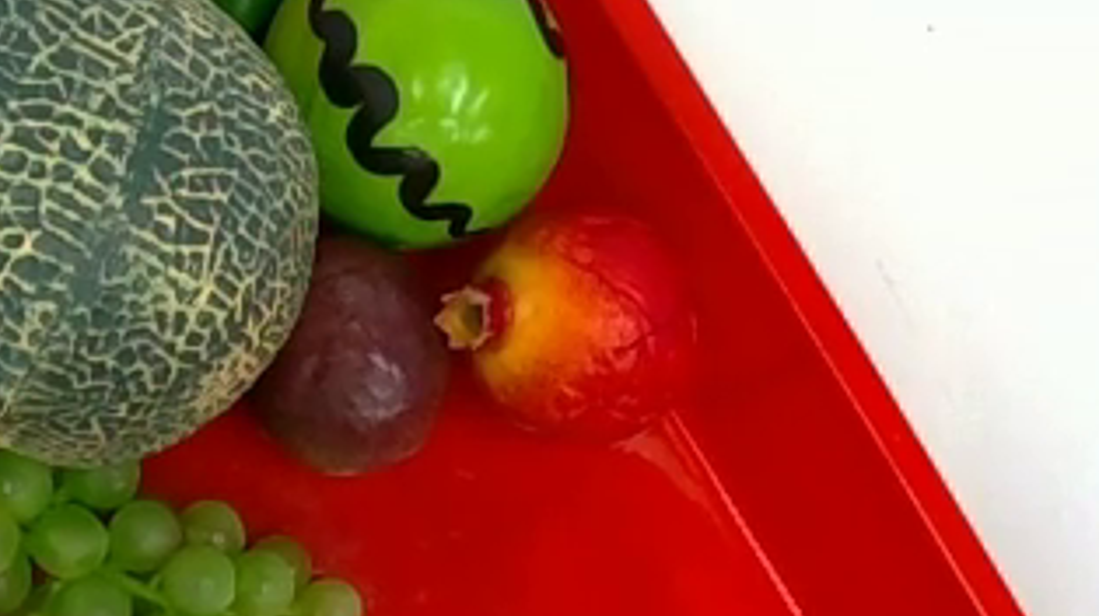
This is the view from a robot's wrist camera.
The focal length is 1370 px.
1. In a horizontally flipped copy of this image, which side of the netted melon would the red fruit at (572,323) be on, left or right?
Left
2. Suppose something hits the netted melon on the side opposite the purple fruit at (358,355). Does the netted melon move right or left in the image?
Right
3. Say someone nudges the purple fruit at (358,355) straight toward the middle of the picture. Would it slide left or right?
Right
